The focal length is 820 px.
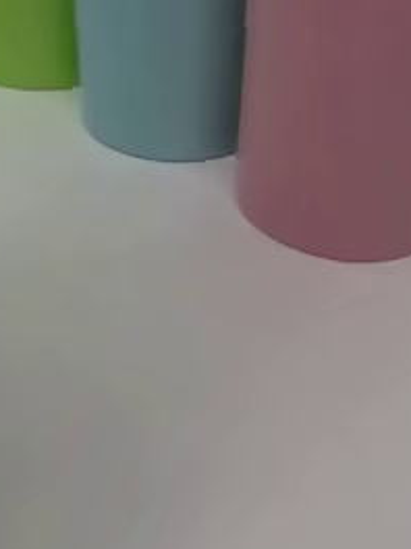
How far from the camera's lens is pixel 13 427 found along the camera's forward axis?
399 millimetres

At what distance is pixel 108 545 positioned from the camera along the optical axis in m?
0.349

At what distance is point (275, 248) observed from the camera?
537 millimetres

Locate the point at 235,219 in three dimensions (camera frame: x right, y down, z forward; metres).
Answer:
(0.020, -0.037, 0.559)

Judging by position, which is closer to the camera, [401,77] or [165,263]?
[401,77]

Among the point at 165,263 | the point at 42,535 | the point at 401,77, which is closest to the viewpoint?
the point at 42,535

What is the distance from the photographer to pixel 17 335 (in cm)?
45.3

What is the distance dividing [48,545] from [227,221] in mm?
274

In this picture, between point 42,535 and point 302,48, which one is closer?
point 42,535

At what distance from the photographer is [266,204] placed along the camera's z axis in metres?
0.537

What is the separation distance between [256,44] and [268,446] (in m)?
0.239

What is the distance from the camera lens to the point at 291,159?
50.4 centimetres

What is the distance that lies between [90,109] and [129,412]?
11.66 inches

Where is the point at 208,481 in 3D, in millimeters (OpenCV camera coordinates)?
(1, 97, 381)

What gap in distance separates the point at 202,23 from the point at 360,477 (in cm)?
31.9

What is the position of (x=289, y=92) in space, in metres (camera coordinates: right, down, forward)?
(0.048, -0.105, 0.481)

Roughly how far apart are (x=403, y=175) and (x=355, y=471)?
0.618 feet

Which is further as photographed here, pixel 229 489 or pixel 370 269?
pixel 370 269

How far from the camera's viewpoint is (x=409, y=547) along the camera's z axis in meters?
0.360

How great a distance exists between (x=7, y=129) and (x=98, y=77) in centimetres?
9.4

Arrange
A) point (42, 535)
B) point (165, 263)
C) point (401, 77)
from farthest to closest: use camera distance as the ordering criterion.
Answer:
point (165, 263) > point (401, 77) > point (42, 535)

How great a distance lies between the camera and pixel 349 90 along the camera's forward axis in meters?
0.462

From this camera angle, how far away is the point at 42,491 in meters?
0.369
